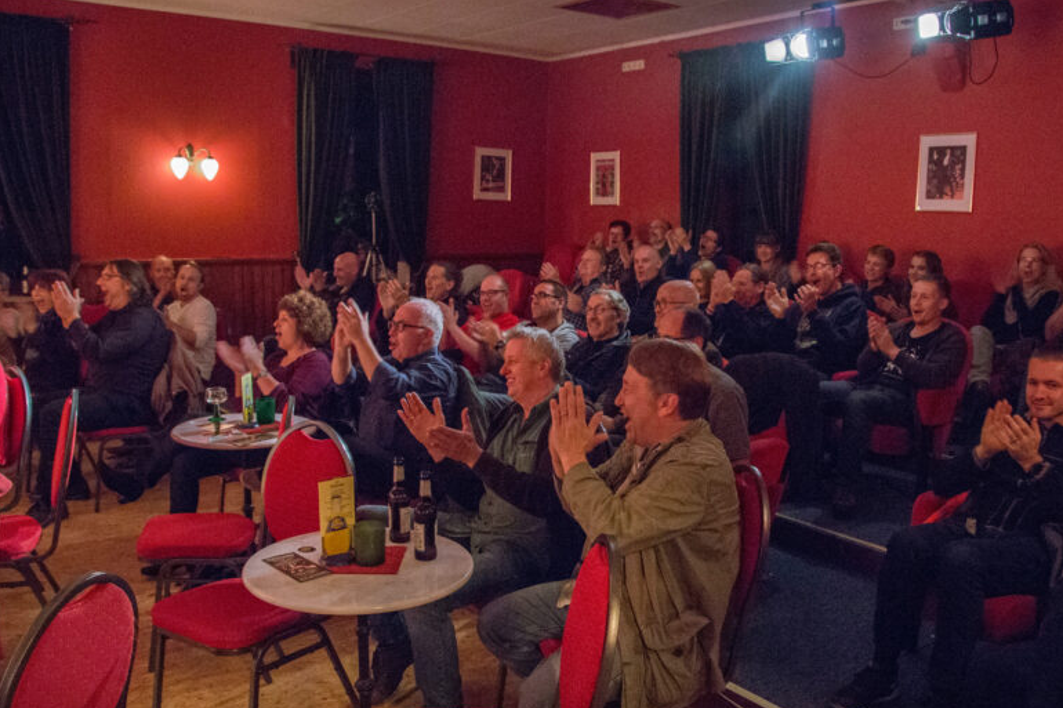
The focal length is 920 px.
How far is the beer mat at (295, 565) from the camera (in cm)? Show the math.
Endpoints: (263, 560), (328, 573)
True size ≈ 19.4 cm
Apparent size = √((328 − 263)² + (573 − 560)²) = 66 px
Depth = focal length × true size / apparent size = 920 × 19.4 / 66 = 270.4 cm
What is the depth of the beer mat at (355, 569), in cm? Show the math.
Endpoints: (330, 568), (400, 568)
True size ≈ 20.5 cm
Apparent size = 400 − 330 = 70 px
Depth = focal length × true size / apparent size = 920 × 20.5 / 70 = 269.4 cm
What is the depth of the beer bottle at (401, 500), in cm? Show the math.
Endpoints: (398, 457), (401, 543)
True size ≈ 27.2 cm
Apparent size = √((401 − 398)² + (543 − 457)²) = 86 px
Depth = focal length × true size / apparent size = 920 × 27.2 / 86 = 291.0 cm
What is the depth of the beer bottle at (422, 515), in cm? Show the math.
Endpoints: (423, 470), (424, 561)
True size ≈ 27.4 cm
Apparent size = √((424 − 423)² + (561 − 470)²) = 91 px
Depth = focal length × true size / apparent size = 920 × 27.4 / 91 = 277.0 cm
